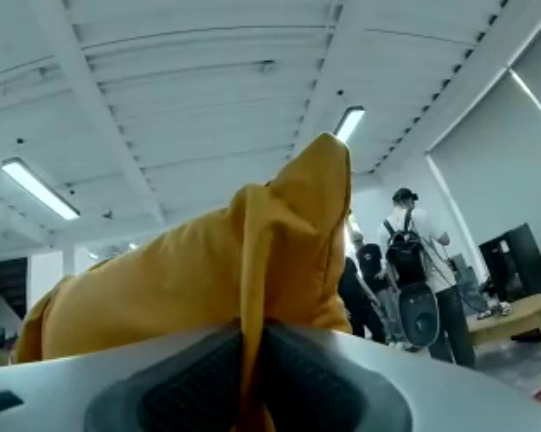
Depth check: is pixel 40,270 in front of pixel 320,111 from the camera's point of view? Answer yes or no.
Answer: No.
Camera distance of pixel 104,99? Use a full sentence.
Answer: Looking through the camera, pixel 104,99 is about 1.7 m away.
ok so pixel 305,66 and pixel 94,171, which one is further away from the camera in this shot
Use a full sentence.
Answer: Between pixel 305,66 and pixel 94,171, the more distant from the lens is pixel 94,171.
